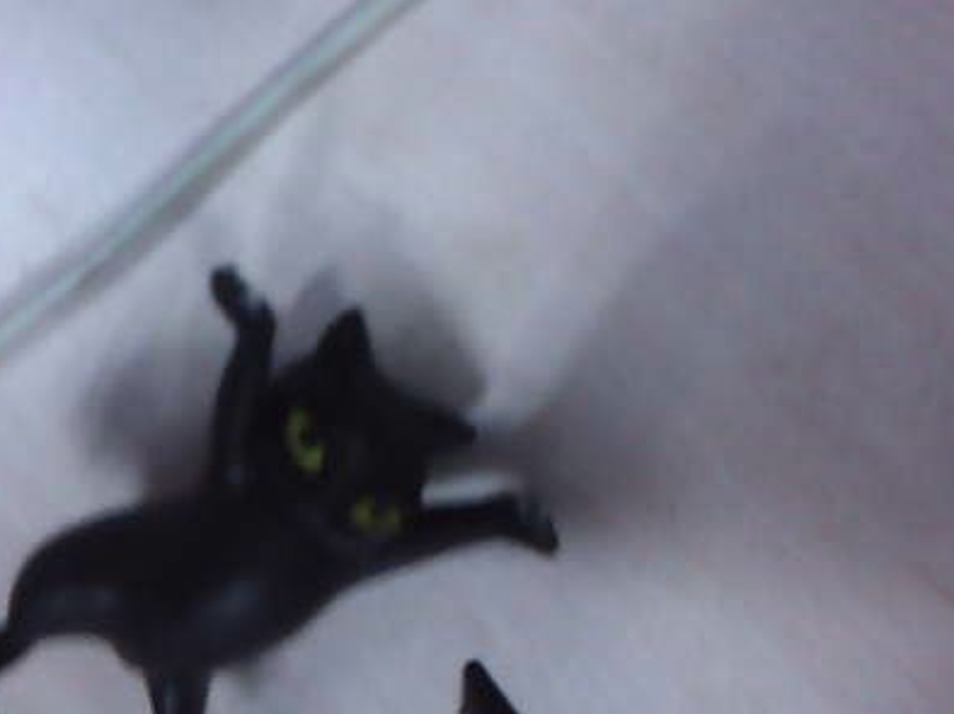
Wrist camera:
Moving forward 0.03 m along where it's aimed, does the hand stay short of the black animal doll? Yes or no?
no
